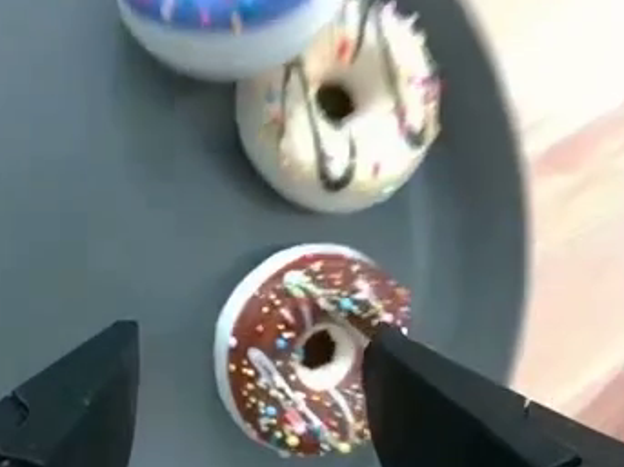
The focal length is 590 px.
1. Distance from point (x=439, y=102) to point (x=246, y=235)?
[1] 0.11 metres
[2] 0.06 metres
[2] 0.06 metres
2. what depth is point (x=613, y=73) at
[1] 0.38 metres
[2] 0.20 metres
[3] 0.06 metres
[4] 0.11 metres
[2] 0.20 metres
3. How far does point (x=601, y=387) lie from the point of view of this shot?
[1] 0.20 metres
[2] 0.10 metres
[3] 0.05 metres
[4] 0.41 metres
[1] 0.20 metres
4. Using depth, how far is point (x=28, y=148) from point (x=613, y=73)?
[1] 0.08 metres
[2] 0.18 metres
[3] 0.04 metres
[2] 0.18 metres
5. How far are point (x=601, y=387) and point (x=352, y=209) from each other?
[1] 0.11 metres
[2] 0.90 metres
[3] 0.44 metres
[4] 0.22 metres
[1] 0.11 metres
